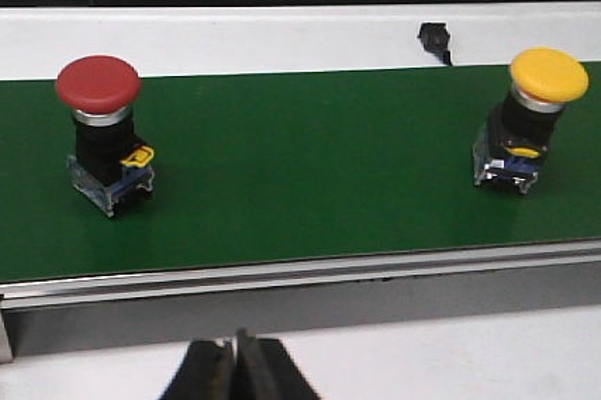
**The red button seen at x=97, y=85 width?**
3.8 cm.

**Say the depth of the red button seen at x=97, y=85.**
31.5 cm.

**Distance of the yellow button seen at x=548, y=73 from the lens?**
34.9 cm.

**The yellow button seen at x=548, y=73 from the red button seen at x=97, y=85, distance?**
22.3 cm.

